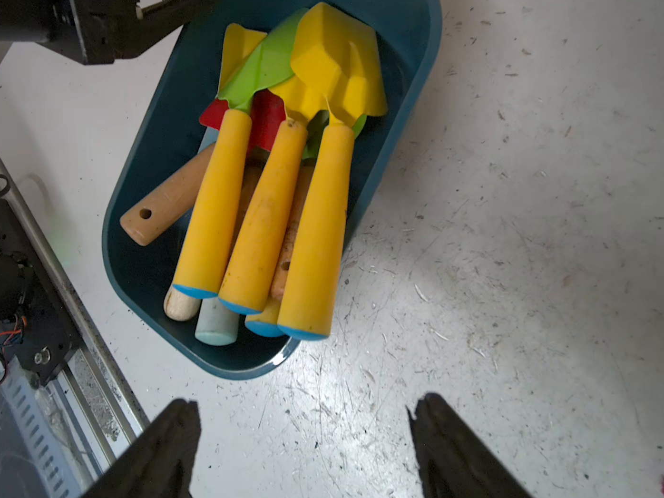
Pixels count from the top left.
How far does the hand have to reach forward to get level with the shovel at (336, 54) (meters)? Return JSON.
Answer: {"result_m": 0.145}
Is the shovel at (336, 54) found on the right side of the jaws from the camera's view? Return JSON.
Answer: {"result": true}
